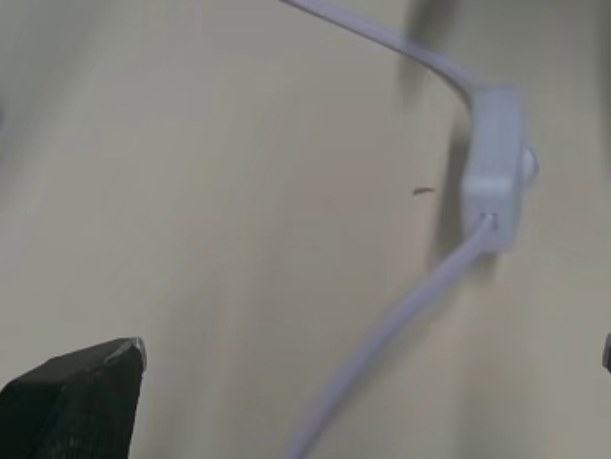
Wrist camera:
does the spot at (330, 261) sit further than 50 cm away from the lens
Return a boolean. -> False
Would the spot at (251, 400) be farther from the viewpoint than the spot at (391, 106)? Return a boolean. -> False
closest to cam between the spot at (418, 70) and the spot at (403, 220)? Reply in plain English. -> The spot at (403, 220) is nearer.
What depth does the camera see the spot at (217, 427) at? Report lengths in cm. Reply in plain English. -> Around 17.7 cm.
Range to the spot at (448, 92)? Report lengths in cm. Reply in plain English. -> I'd estimate 24.7 cm.
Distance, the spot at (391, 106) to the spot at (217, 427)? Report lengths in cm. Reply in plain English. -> I get 13.0 cm.
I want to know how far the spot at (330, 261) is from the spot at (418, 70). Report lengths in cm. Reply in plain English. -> roughly 9.0 cm
